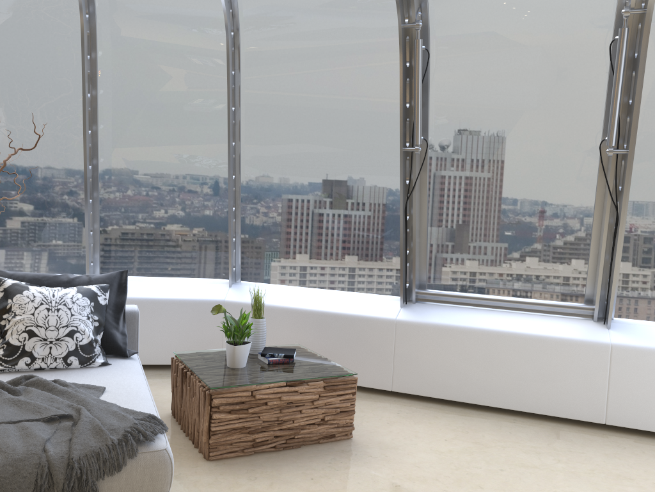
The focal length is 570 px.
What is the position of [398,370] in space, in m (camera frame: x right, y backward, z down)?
(0.56, -4.49, 0.98)

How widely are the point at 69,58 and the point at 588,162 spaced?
4.13 metres

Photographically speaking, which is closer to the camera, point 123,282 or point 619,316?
point 123,282

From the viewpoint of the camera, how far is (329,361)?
3.87 metres

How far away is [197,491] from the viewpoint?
9.30 ft

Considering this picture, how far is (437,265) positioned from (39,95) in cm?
357

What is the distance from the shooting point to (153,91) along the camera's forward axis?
4807 millimetres

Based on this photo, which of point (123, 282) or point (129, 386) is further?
point (123, 282)

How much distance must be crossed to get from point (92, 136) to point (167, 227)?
1.01 metres

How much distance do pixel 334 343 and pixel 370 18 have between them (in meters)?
2.56

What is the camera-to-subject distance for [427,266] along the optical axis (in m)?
4.82

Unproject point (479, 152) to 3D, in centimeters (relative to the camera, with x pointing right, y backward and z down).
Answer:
(118, -439, -72)

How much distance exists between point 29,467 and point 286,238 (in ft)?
10.9

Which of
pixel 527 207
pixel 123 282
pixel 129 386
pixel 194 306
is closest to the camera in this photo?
pixel 129 386

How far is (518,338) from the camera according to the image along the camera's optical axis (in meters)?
4.18

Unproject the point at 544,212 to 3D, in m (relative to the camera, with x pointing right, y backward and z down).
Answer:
(1.67, -4.37, -0.26)

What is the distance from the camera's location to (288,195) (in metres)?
5.06

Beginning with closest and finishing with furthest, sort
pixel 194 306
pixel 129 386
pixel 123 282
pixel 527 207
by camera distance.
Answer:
1. pixel 129 386
2. pixel 123 282
3. pixel 527 207
4. pixel 194 306

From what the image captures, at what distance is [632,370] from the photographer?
3933mm

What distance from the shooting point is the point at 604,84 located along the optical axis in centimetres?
396

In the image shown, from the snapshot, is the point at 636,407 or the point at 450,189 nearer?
the point at 636,407

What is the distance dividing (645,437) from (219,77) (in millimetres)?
4290

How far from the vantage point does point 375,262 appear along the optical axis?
498 centimetres
